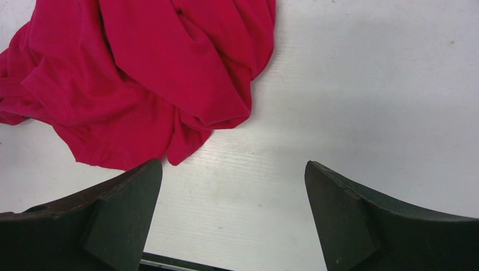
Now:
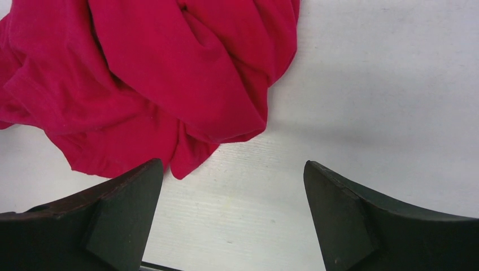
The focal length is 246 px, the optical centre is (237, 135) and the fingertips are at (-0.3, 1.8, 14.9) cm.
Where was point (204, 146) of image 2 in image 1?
[197, 134]
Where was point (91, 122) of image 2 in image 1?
[96, 113]
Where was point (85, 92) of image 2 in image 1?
[92, 86]
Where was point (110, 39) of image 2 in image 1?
[117, 38]
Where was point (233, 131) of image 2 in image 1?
[222, 117]
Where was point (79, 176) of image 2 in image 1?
[82, 167]
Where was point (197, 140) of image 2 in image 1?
[191, 129]
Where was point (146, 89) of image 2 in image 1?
[147, 80]
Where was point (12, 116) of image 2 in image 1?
[26, 109]
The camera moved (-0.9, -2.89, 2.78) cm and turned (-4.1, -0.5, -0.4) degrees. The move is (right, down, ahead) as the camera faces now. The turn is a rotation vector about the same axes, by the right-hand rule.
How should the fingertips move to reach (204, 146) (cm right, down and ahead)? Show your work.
In image 1: (197, 134)
Lens distortion: small
Without the rotation = (197, 134) rotated by (4.1, 0.5, 0.4) degrees = (199, 116)
Parallax in y = 116 - 146 = -30 px
Pixels from centre = 116 - 135 = -19 px
Depth = (focal length * move down - pixels from centre * move ahead) / parallax = (246 * (-2.89) - (-19) * 2.78) / (-30) = (-710.94 - (-52.82)) / (-30) = -658.12 / (-30) = 21.9 cm
Right of the camera = (x - centre x) * depth / focal length = (204 - 237) * 21.9 / 246 = -2.9 cm
Down from the camera = (y - centre y) * depth / focal length = (146 - 135) * 21.9 / 246 = 1.0 cm
From the fingertips = (right, down, depth) - fingertips = (-2.9, 1.0, 21.9) - (-0.3, 1.8, 14.9) = (-2.6, -0.8, 7.0) cm
If I closed now, would that point be between the fingertips? no
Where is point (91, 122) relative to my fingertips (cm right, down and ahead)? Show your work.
In image 1: (96, 113)
Lens distortion: small
Without the rotation = (96, 113) rotated by (4.1, 0.5, 0.4) degrees = (98, 94)
Parallax in y = 94 - 122 = -28 px
Pixels from centre = 94 - 135 = -41 px
Depth = (focal length * move down - pixels from centre * move ahead) / parallax = (246 * (-2.89) - (-41) * 2.78) / (-28) = (-710.94 - (-113.98)) / (-28) = -596.96 / (-28) = 21.3 cm
Right of the camera ~ -12.8 cm
Down from the camera ~ -1.1 cm
From the fingertips = (right, down, depth) - fingertips = (-12.8, -1.1, 21.3) - (-0.3, 1.8, 14.9) = (-12.5, -2.9, 6.4) cm
If I closed now, would that point be between the fingertips? no
